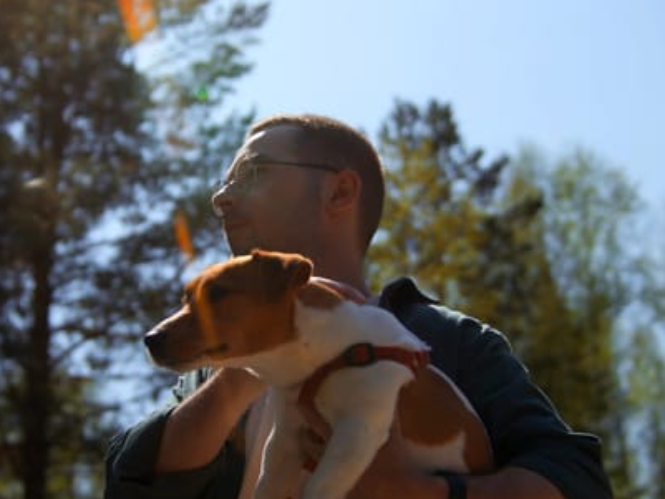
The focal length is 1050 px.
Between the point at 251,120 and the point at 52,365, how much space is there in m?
5.82

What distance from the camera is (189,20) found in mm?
21548

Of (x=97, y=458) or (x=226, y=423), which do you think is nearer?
(x=226, y=423)

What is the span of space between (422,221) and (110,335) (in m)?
6.12

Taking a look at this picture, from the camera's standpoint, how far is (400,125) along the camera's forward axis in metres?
28.9

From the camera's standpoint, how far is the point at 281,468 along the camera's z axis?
8.57ft

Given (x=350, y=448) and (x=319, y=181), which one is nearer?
(x=350, y=448)

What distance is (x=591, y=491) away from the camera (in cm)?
273

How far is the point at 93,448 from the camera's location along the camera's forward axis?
58.0ft

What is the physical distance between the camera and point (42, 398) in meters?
17.3

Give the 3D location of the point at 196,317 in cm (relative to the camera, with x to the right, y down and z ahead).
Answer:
(-33, 17, 256)

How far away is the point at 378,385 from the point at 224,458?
83 cm

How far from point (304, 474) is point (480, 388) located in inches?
24.9

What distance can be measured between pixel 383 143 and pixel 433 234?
8.81 ft

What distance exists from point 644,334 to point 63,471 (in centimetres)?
1971

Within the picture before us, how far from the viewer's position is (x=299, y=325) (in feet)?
8.48

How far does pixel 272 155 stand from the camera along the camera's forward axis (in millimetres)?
3436

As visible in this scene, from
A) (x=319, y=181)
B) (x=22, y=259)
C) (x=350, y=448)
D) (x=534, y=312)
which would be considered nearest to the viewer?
(x=350, y=448)

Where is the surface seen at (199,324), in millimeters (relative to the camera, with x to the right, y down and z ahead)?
(-321, 181, 2538)

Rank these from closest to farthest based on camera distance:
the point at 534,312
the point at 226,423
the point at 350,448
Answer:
the point at 350,448 → the point at 226,423 → the point at 534,312

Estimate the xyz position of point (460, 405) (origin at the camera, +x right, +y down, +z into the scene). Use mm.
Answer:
(323, 395, 2692)

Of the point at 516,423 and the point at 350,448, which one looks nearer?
the point at 350,448

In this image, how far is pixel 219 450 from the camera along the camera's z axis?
2950mm
